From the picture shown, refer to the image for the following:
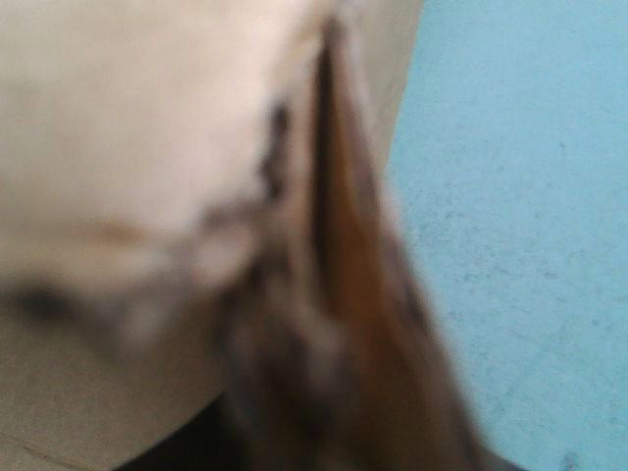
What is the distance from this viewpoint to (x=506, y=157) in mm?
243

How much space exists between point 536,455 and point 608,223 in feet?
0.359

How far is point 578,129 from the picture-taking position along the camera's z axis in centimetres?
24.8

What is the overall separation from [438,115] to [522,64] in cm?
5.8

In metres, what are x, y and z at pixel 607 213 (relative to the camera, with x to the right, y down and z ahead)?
(0.138, 0.000, 0.229)

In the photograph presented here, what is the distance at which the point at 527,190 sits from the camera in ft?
0.772

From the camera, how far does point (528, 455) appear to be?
191mm

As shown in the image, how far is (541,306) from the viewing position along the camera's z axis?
214 millimetres

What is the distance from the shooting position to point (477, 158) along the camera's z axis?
243mm

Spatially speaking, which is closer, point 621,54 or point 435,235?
point 435,235

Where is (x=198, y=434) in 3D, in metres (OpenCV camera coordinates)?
(-0.016, 0.031, 0.068)

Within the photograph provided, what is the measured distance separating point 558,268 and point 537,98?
3.64 inches

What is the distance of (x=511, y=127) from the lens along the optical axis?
9.83 inches

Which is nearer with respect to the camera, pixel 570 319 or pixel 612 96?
pixel 570 319

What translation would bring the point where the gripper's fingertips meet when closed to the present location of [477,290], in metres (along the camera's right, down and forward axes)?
(0.072, 0.003, 0.095)

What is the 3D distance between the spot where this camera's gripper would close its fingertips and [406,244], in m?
0.114

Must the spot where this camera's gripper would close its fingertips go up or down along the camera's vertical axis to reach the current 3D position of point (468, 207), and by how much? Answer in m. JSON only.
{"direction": "up", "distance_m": 0.035}

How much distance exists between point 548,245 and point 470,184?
0.145 feet

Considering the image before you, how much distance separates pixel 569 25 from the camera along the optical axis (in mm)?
274

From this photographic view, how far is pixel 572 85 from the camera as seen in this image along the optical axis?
258 mm

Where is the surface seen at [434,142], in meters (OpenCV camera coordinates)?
(0.062, -0.036, 0.248)

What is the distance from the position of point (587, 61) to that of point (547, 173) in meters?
0.075

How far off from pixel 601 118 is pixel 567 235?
2.77 inches

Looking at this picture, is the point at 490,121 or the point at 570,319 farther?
the point at 490,121
